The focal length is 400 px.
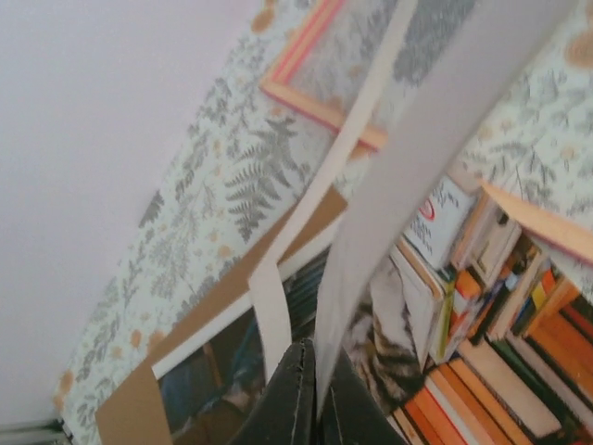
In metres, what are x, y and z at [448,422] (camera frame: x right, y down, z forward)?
(0.115, 0.150, 0.297)

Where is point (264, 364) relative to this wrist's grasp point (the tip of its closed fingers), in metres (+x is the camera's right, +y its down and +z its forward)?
(-0.036, 0.105, 0.298)

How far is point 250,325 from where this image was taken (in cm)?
41.6

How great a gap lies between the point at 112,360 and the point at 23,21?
39.4cm

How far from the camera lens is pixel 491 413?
11.20 inches

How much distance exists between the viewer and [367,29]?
0.459 m

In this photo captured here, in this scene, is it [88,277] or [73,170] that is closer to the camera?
[73,170]

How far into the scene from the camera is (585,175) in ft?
0.983

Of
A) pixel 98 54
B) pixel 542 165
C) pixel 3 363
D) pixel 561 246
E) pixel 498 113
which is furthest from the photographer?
pixel 3 363

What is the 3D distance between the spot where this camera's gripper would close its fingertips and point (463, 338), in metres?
0.255

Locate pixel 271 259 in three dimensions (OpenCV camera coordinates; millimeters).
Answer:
(-26, 39, 428)

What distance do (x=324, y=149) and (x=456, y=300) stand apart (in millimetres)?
210

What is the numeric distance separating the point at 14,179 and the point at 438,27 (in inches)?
18.99

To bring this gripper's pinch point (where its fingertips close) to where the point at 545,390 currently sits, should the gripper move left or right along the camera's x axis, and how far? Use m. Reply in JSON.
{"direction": "right", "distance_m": 0.169}

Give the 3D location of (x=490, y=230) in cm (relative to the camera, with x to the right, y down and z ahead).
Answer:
(15.6, 0.6, 31.5)

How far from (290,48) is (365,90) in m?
0.125

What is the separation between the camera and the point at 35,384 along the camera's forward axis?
544 millimetres

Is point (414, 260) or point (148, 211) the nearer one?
point (414, 260)

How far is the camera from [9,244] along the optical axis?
463 mm

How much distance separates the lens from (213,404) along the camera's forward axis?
41.2 cm

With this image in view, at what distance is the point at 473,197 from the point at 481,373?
0.447ft

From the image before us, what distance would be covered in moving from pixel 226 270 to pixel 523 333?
304mm

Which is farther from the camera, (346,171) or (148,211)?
(148,211)

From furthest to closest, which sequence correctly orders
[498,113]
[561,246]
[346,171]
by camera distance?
[346,171] > [498,113] > [561,246]

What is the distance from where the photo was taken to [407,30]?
1.408 feet

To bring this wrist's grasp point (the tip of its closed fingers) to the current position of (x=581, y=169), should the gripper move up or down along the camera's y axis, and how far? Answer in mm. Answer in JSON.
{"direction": "up", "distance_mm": 75}

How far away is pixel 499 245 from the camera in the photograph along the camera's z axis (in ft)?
1.015
